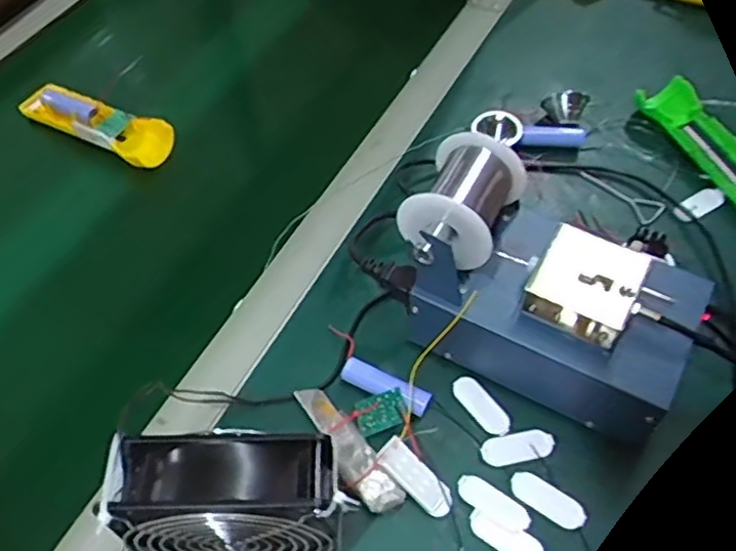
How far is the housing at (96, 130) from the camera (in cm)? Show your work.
Edge pixels: (21, 102), (172, 152)
Real span ~ 15.5 cm
Span in pixels = sqrt((172 - 21)**2 + (152 - 102)**2) = 159 px
Focal length ~ 690 px
Distance = focal length * real span / span in pixels = 690 * 15.5 / 159 = 67.3 cm
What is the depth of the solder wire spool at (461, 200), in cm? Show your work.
Edge pixels: (484, 134), (424, 251)
Real span ~ 8.9 cm
Span in pixels = sqrt((484 - 424)**2 + (251 - 134)**2) = 131 px
Distance = focal length * real span / span in pixels = 690 * 8.9 / 131 = 46.9 cm
